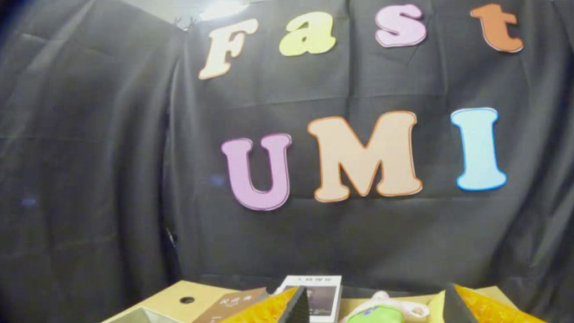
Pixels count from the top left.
The estimated depth of the point at (520, 212) from the camera is 66 cm.
The picture puts the point at (258, 187) at a depth of 110 cm.
Measured from the camera, the point at (315, 92) is 104 cm away.
Relative to the camera, the point at (394, 61) sits at a depth of 92 cm.
The z-distance from the camera to the point at (525, 187) is 66 cm.
